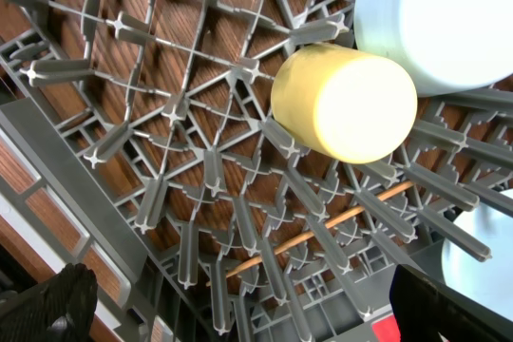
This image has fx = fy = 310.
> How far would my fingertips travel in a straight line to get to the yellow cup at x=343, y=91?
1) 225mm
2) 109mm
2
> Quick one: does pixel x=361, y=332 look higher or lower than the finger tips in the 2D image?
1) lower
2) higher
1
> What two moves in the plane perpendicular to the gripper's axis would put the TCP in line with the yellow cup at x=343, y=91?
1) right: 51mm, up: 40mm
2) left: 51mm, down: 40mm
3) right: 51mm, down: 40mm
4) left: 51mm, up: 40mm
1
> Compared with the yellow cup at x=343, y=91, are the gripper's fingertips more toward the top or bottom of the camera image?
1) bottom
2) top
1
